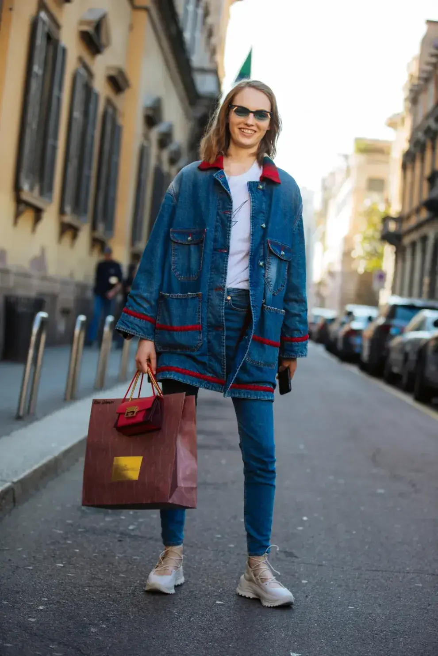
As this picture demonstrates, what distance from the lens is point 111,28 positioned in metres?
18.8

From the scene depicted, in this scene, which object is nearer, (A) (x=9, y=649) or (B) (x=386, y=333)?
(A) (x=9, y=649)

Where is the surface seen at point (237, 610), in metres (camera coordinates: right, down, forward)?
(0.07, 1.06, 3.74)

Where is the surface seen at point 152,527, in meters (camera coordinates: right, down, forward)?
(-0.34, 1.03, 5.13)

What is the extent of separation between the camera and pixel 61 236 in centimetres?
1573

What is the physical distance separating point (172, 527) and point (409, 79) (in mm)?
50156

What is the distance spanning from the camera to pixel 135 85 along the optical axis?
21.6 m

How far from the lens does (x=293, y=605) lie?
3.88m

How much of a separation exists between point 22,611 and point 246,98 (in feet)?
6.99

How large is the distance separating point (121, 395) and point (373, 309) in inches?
911

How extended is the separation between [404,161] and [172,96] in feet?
74.7

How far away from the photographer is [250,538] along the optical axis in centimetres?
392

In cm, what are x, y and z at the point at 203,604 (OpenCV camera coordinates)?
(-6, 105, 377)

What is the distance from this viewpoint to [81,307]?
58.0 ft

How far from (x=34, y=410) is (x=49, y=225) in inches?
302

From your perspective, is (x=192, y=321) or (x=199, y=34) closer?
(x=192, y=321)

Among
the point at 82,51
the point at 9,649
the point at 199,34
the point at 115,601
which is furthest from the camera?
the point at 199,34

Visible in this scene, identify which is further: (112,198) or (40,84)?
(112,198)

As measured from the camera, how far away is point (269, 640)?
11.2ft

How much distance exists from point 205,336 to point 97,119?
14.4 meters

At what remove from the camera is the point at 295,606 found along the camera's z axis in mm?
3863

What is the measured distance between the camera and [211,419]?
406 inches

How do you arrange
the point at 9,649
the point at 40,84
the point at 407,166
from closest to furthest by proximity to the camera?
the point at 9,649, the point at 40,84, the point at 407,166
